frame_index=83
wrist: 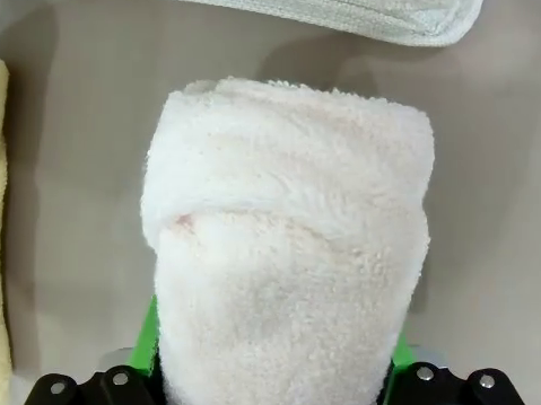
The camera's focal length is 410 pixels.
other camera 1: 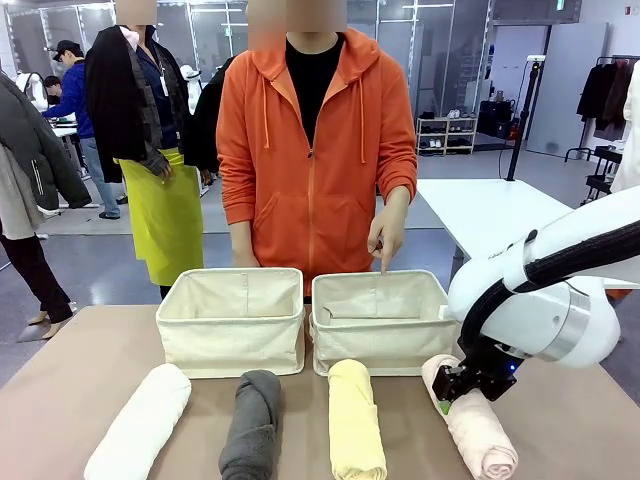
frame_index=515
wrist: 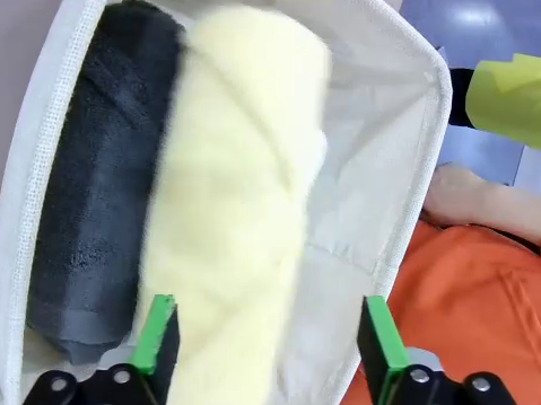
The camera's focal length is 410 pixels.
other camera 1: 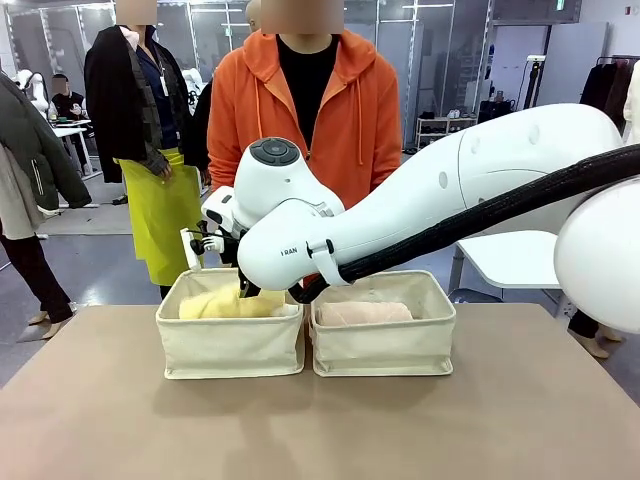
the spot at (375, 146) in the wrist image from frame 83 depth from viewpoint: 0.084 metres
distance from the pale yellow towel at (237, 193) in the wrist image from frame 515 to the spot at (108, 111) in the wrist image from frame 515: 0.077 metres
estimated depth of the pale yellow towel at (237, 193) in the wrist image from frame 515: 0.185 metres
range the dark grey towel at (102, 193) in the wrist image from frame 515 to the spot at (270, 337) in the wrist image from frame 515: 0.113 metres
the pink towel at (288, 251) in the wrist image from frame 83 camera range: 0.080 metres
